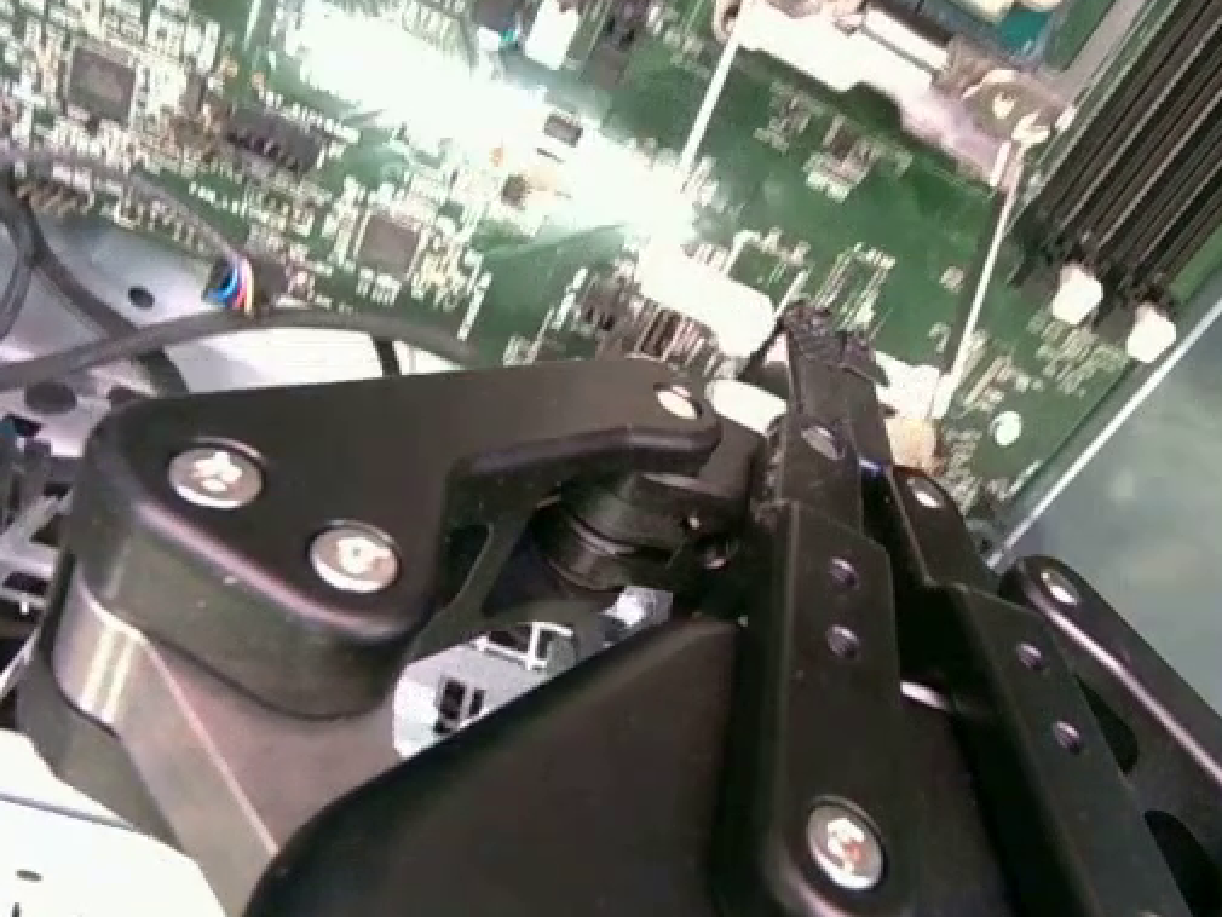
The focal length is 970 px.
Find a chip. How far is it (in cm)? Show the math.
Position in the image: (102, 85)
Opposite edges: (69, 75), (134, 92)
Span in the image = sqrt((134 - 69)^2 + (92 - 75)^2) = 67 px
Physical span: about 1.2 cm
Depth = focal length * physical span / span in the image = 970 * 1.2 / 67 = 17.4 cm
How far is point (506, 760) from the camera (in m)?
0.064
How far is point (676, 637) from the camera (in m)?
0.083
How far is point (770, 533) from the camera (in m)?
0.098
